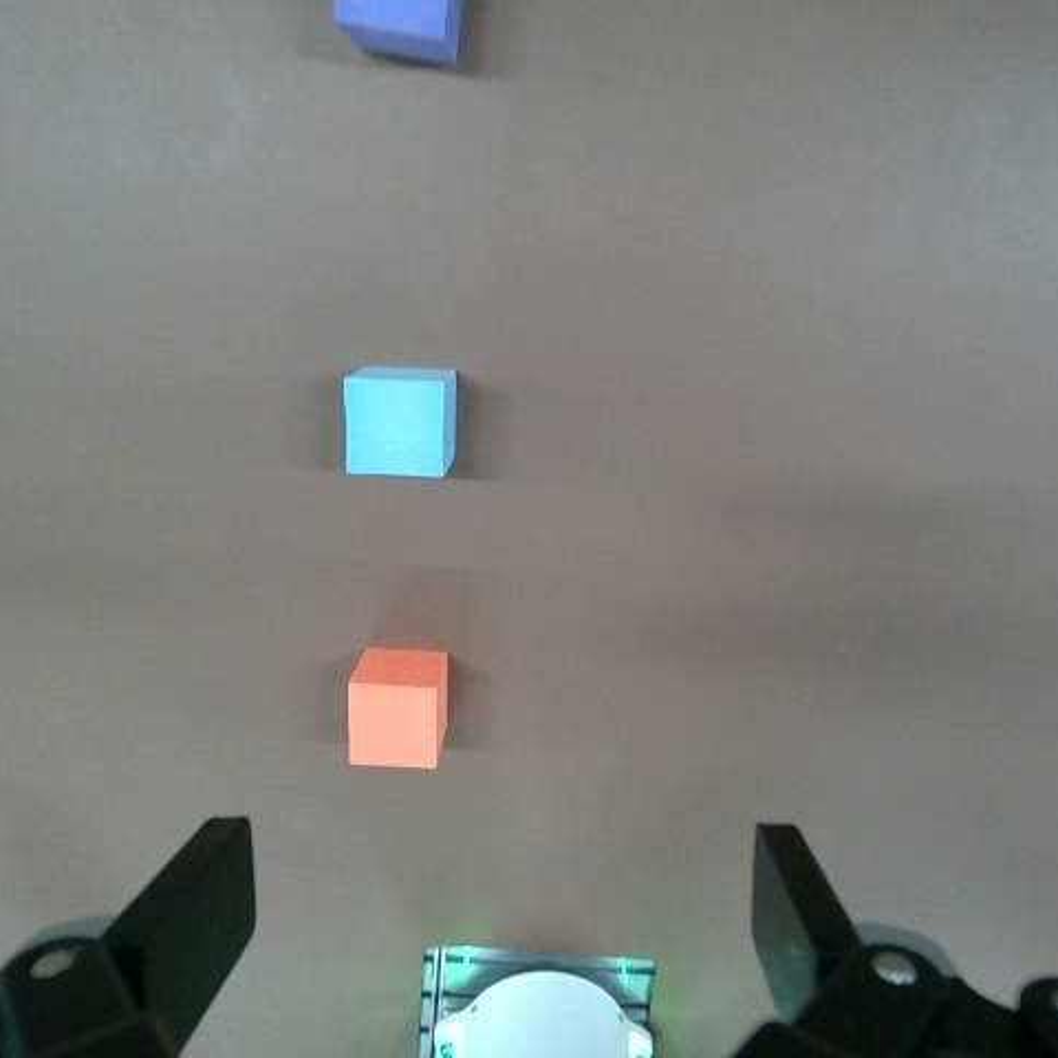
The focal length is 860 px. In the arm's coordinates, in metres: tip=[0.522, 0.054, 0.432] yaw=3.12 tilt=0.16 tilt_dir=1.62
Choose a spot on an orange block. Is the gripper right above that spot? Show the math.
Orange block: at (397, 706)
Spot straight below the gripper: (536, 442)
Gap right in the image ≈ -0.097 m
Gap up in the image ≈ -0.168 m
Image right, in the arm's axes = (cos(yaw), sin(yaw)) = (cos(3.12), sin(3.12)) = (-1.000, 0.022)
Image up, in the arm's axes = (-sin(yaw), cos(yaw)) = (-0.022, -1.000)
Move = gap right × image right + gap up × image up = -0.097 × (-1.000, 0.022) + (-0.168) × (-0.022, -1.000) = (0.101, 0.166) m
Target = tip + move = (0.522, 0.054) + (0.101, 0.166) = (0.623, 0.220) m
Length of the move = √(0.101² + 0.166²) = 0.194 m
Lined up (within 0.02 m)? 0.194 ≥ 0.02, so no
